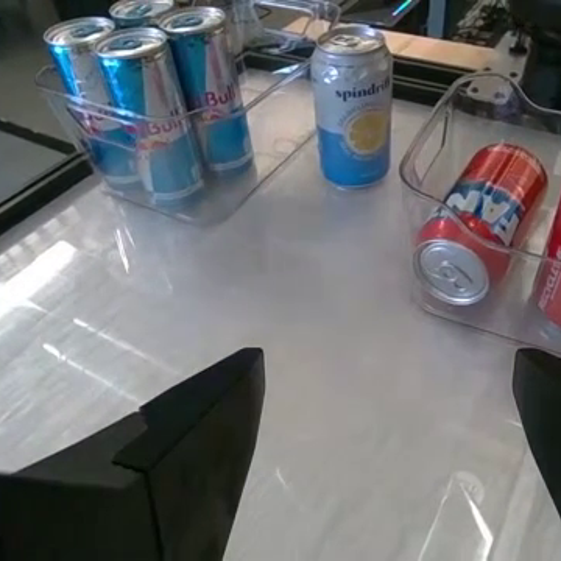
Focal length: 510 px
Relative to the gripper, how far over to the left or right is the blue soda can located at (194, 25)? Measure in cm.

13.2 centimetres to the left

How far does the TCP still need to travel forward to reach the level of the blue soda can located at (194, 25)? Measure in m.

about 0.333 metres

